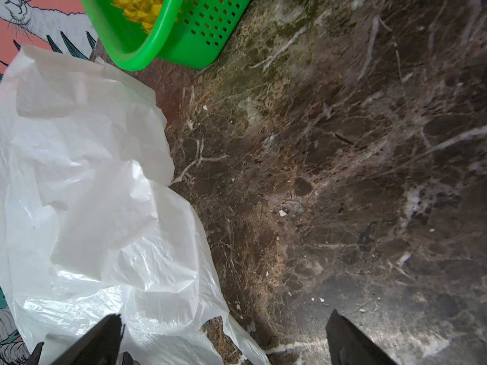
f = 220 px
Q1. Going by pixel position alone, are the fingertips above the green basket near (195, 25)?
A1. no

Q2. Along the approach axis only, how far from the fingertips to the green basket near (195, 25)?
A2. 187 millimetres

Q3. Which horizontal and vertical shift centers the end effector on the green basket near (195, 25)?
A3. 29 millimetres left, 133 millimetres up

